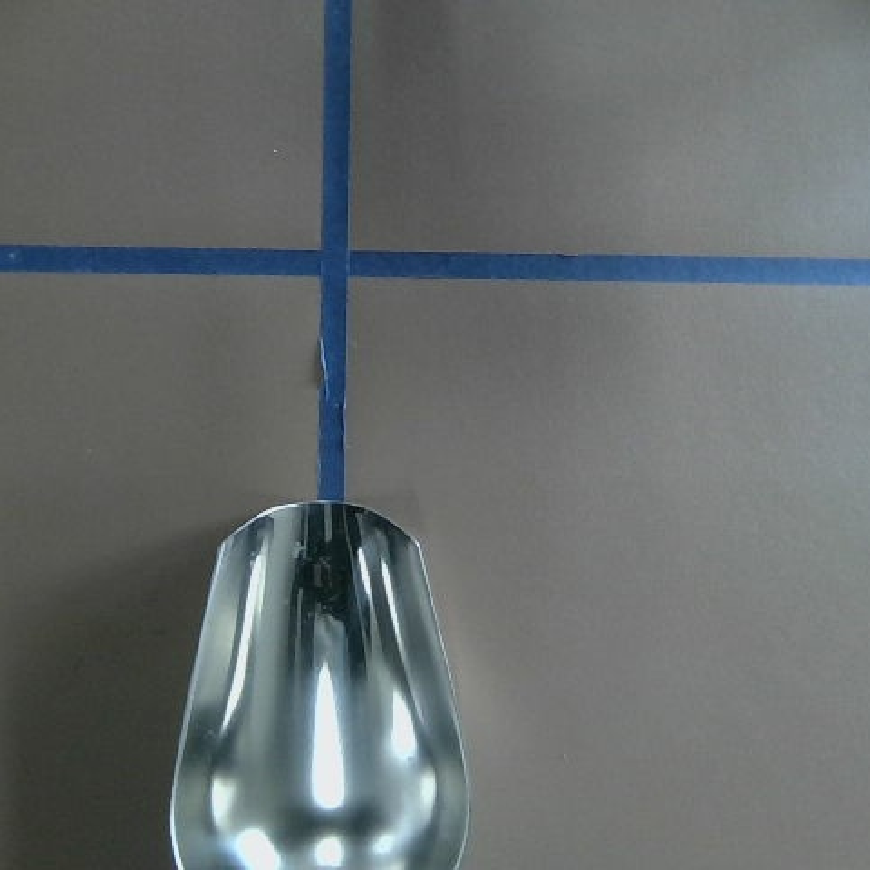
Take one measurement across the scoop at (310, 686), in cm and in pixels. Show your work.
Actual span ≈ 9.0 cm
Edge pixels: (191, 686), (450, 686)
Span in the image = 450 - 191 = 259 px
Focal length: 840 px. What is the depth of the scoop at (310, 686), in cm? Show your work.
Distance from the camera = focal length × actual span / span in the image = 840 × 9.0 / 259 = 29.2 cm
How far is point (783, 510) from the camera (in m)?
0.321
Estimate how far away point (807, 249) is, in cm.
32.1
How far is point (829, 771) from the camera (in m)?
0.322
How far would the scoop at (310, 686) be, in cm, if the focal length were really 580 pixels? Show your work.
Distance from the camera = focal length × actual span / span in the image = 580 × 9.0 / 259 = 20.2 cm
